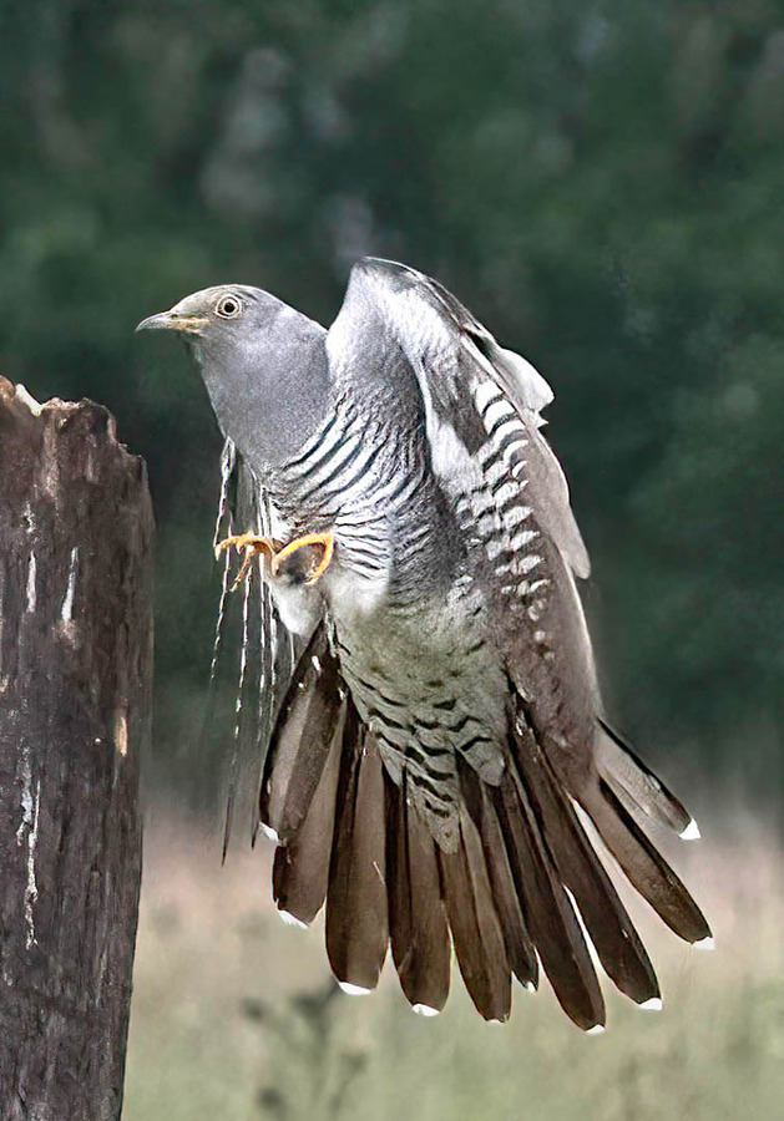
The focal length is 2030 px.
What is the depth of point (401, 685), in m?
0.734
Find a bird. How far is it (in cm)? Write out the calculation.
Pixel: (430, 657)
Endpoints: (355, 264), (586, 1030)
Span in pixels = √((586 − 355)² + (1030 − 264)²) = 800 px
Real span ≈ 28.5 cm
Depth = focal length × real span / span in pixels = 2030 × 28.5 / 800 = 72.3 cm
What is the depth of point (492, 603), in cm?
71.4
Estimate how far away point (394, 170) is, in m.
0.935
